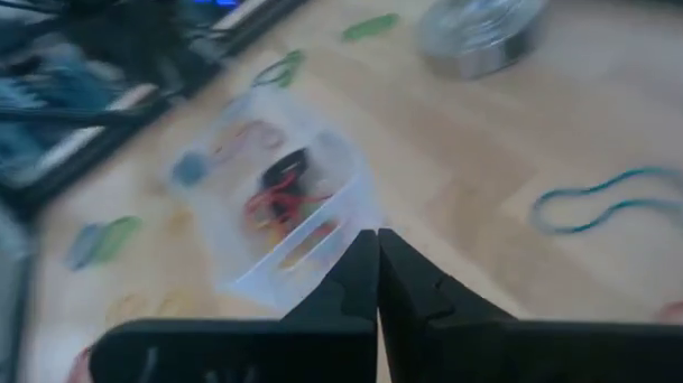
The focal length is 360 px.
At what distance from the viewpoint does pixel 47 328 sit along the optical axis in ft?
1.338

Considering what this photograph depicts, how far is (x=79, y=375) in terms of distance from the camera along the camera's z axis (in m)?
0.346

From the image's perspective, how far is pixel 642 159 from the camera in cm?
25.3

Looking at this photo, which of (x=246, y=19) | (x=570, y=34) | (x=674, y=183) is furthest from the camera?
(x=246, y=19)

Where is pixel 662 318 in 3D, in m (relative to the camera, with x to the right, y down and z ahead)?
(0.175, 0.069, 0.199)

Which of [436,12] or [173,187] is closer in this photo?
[436,12]

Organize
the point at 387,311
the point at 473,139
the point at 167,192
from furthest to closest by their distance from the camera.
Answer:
the point at 167,192
the point at 473,139
the point at 387,311

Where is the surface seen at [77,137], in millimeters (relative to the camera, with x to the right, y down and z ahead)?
(-471, -97, 641)

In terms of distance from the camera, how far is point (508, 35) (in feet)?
1.109

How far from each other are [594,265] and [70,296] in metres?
0.529

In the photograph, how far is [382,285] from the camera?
87 mm

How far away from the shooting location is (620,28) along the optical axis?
328mm

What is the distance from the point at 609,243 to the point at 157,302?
386 mm

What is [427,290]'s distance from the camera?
2.78 inches

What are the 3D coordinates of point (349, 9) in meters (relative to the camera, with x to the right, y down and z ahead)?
(0.012, -0.282, 0.565)

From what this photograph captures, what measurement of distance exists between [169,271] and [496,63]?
0.396 meters

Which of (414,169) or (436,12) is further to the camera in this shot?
(436,12)

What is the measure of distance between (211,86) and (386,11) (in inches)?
11.93

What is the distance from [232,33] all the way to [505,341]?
0.704 metres

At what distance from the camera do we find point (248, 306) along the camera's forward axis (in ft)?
1.031

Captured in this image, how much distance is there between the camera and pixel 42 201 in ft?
1.937

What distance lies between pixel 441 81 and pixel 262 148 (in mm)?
217
